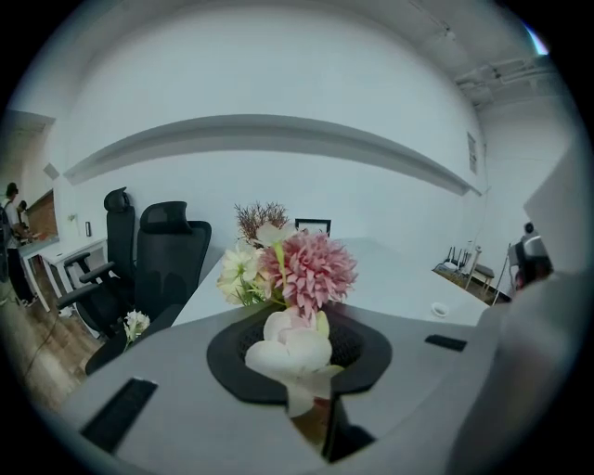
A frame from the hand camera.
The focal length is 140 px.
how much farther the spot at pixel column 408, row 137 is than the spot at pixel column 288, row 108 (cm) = 13
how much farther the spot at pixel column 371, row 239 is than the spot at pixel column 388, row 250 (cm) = 20
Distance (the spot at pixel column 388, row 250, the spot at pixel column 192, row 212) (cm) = 127
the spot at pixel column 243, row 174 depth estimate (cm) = 78
